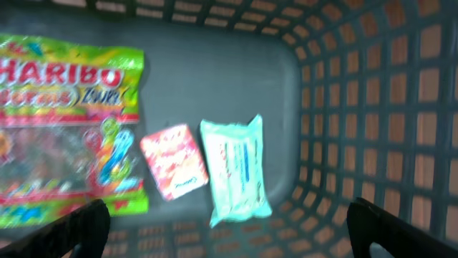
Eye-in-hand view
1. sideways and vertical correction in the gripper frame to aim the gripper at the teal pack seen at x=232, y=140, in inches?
0.2 inches right, 2.4 inches down
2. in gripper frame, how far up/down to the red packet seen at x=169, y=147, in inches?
2.3 inches down
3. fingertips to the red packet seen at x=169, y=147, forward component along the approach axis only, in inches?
about 5.8 inches
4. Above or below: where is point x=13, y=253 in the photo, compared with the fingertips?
below
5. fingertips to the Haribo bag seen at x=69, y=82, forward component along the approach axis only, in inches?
about 5.7 inches
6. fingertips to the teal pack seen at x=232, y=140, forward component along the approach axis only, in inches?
about 6.7 inches
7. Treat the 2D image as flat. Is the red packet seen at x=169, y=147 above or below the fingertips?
above
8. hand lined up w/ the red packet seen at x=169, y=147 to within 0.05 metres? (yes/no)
no
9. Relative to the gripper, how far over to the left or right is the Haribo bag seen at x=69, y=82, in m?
0.153 metres left
